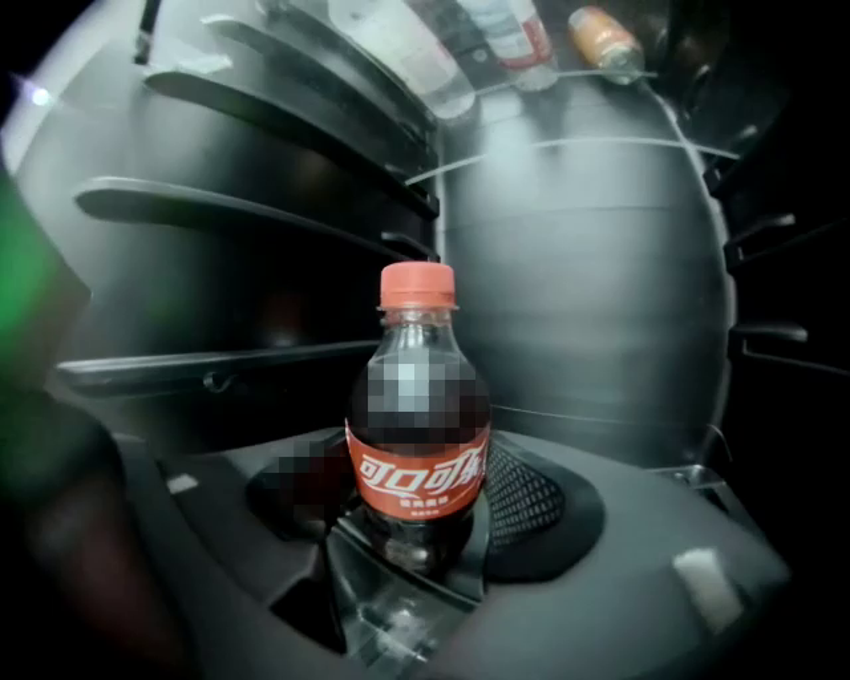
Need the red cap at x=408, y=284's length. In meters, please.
Approx. 0.028m
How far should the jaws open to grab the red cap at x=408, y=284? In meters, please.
Approx. 0.017m
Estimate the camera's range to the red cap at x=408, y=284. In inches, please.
Approx. 2.9in
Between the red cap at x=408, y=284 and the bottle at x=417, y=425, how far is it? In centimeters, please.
Approx. 5.0cm
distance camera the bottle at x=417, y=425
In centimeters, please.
Approx. 6.2cm
